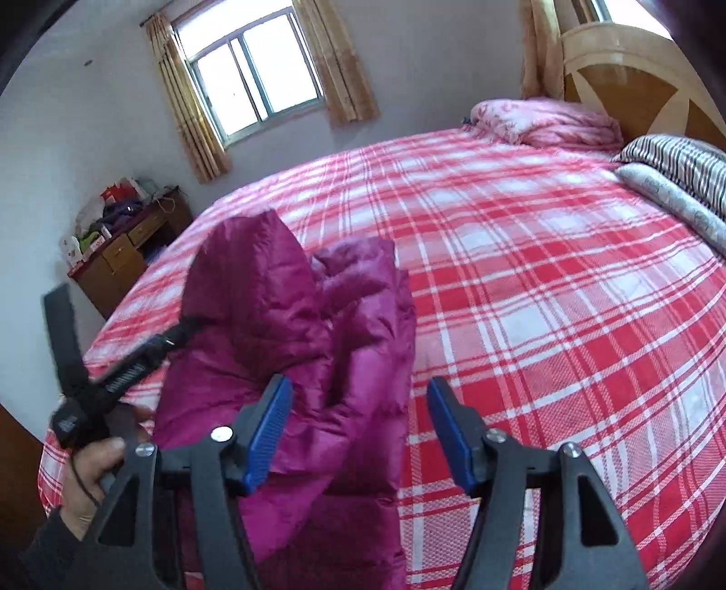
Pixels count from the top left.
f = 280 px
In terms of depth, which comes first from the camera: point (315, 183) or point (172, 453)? Point (172, 453).
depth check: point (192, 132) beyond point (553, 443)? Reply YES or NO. YES.
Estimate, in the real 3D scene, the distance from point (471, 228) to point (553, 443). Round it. 31 centimetres.
